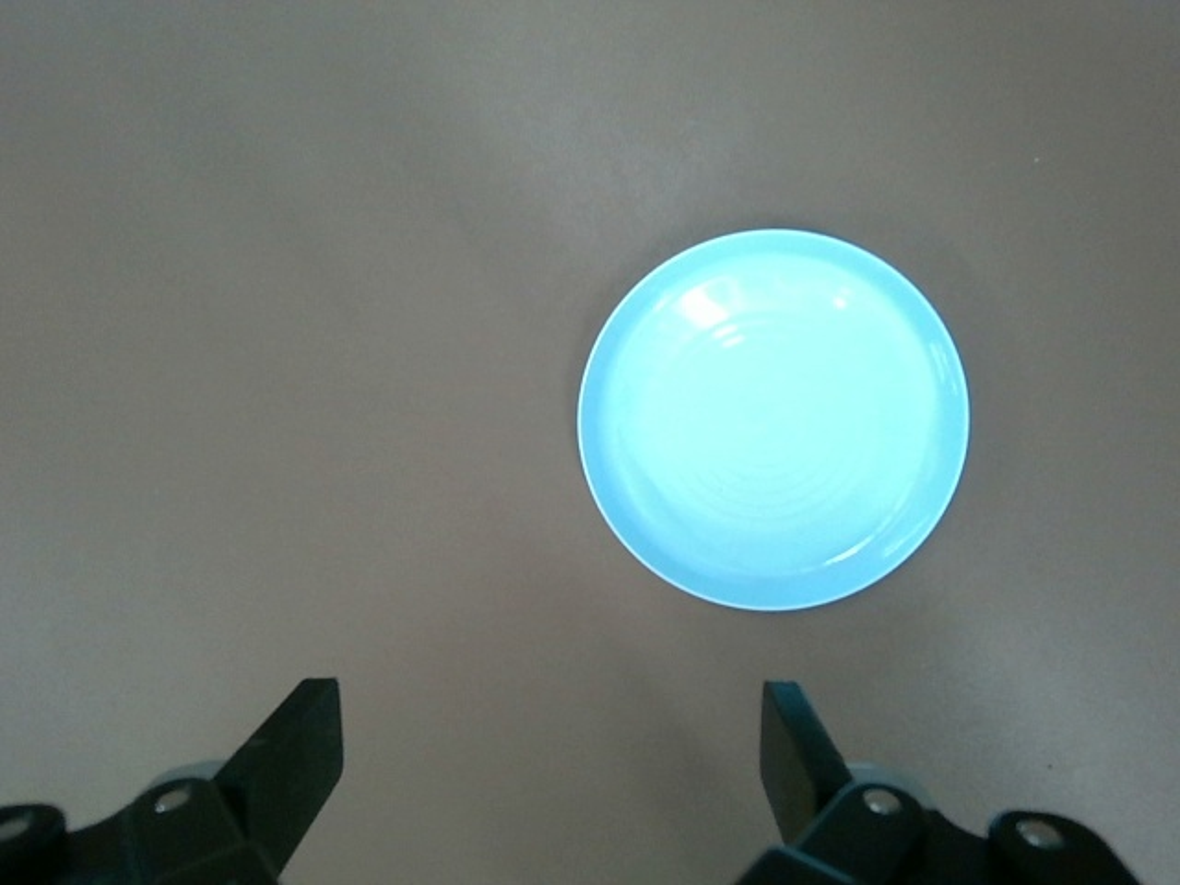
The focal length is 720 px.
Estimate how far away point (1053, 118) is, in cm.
33.0
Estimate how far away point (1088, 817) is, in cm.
34.9
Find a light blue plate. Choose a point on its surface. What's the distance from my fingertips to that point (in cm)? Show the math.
Where the fingertips would meet: at (551, 720), depth ≈ 16.4 cm
Light blue plate: at (771, 406), depth ≈ 36.0 cm
Forward = object depth - fingertip depth = 36.0 - 16.4 = 19.6 cm
Right of the fingertips ≈ 9.9 cm
Down from the fingertips ≈ -8.4 cm
Straight-line distance = √(forward² + right² + down²) = √(19.6² + 9.9² + (-8.4)²) = 23.5 cm
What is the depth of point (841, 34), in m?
0.344
